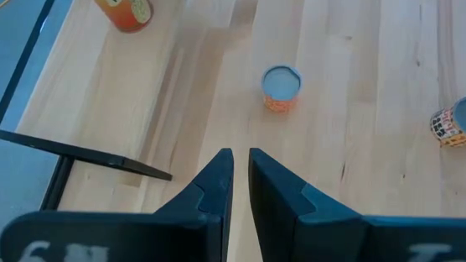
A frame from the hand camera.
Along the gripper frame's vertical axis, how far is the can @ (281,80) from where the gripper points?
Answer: The gripper should go 4.7 cm down.
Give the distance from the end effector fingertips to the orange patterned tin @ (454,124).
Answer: It measures 43.6 cm.
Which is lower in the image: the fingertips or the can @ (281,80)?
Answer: The fingertips are lower in the image.
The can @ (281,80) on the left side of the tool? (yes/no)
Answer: no
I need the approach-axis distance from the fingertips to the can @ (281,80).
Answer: Approximately 34.7 cm.
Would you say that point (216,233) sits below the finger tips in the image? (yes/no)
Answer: Yes.
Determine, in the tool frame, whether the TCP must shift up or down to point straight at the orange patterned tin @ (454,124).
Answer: It's down.
